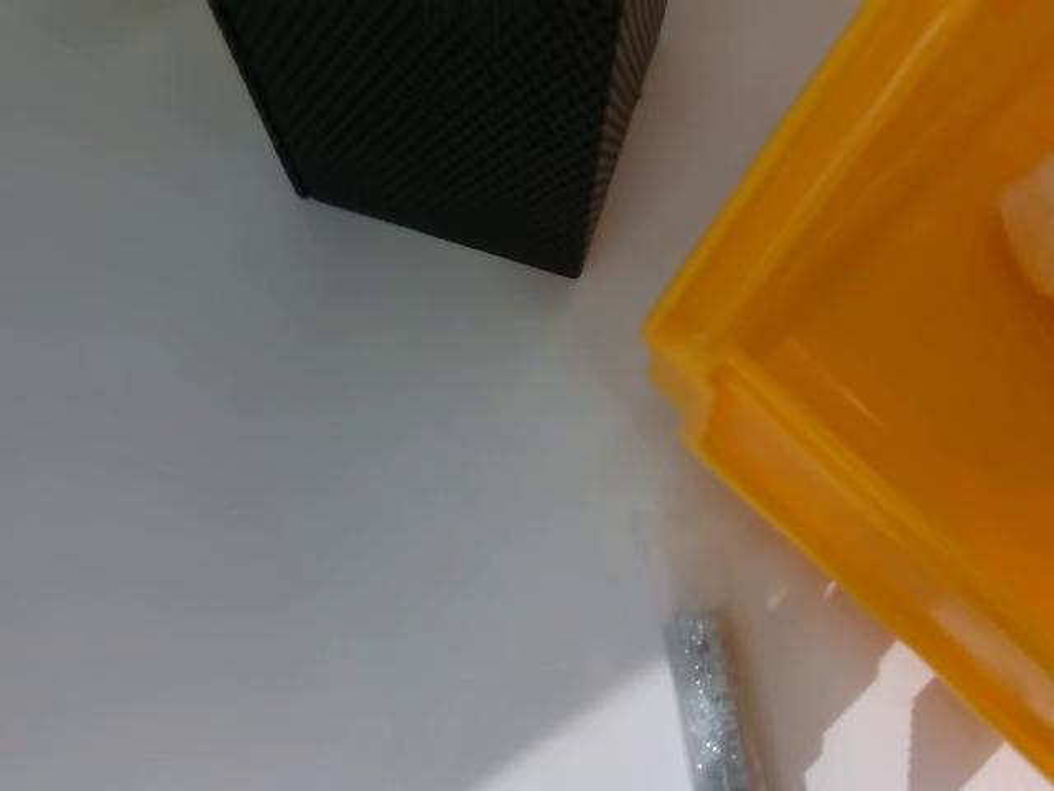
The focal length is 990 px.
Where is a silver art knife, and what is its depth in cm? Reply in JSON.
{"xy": [715, 702], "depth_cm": 20.4}
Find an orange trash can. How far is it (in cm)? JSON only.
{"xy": [855, 378], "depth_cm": 22.8}
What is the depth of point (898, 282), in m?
0.234
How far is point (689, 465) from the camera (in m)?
0.224
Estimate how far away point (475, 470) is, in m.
0.223
